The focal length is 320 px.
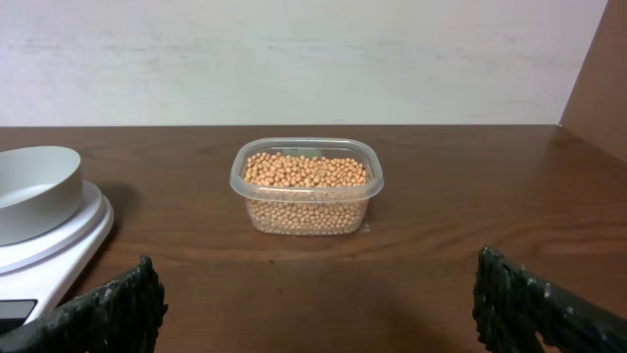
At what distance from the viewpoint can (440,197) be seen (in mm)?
419

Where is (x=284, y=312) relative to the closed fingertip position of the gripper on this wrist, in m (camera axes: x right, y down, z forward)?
(-0.022, 0.082, 0.176)

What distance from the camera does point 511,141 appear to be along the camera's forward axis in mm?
569

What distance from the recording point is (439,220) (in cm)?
37.9

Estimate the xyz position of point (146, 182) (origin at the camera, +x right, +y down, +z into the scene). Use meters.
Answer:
(-0.224, 0.011, 0.432)

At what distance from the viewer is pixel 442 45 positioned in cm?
55.0

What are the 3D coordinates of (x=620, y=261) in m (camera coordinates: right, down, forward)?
(0.321, 0.089, 0.326)

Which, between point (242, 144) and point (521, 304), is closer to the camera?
point (521, 304)

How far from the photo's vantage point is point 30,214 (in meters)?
0.266

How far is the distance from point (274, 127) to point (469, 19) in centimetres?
38.3

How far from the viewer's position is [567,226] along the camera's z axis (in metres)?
0.373

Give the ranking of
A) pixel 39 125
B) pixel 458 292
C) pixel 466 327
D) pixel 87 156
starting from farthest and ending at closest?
pixel 39 125 → pixel 87 156 → pixel 458 292 → pixel 466 327

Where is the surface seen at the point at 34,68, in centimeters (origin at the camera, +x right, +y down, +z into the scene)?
(-45.8, -17.8, 52.3)

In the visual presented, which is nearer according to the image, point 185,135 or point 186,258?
point 186,258

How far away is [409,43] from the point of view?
0.544 metres

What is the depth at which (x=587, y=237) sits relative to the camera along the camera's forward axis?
0.357 meters

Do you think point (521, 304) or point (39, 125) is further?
point (39, 125)

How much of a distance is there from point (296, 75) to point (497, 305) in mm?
528

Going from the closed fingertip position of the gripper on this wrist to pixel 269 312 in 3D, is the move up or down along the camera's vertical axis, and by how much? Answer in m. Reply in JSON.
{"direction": "down", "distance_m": 0.082}

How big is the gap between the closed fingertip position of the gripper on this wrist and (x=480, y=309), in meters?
0.048

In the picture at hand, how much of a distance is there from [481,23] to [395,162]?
289mm

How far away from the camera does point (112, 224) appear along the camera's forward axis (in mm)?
346

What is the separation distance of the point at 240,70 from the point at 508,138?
1.641ft

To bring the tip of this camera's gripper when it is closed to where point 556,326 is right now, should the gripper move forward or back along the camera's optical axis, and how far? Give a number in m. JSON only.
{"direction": "back", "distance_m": 0.033}

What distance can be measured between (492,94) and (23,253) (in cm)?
71.4

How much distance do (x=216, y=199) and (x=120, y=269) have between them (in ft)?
0.432

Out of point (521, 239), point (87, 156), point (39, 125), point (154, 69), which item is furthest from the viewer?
point (39, 125)
